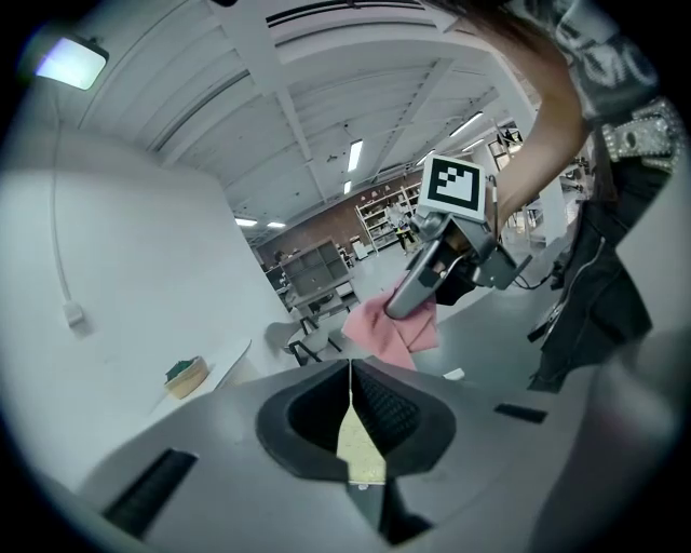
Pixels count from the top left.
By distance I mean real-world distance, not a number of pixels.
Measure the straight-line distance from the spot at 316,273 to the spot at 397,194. 4.1m
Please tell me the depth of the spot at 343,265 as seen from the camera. 2.4m
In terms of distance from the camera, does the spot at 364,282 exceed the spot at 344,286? yes
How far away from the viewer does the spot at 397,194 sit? 4.8m
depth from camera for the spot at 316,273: 2.5m
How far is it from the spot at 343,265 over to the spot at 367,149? 2.9m
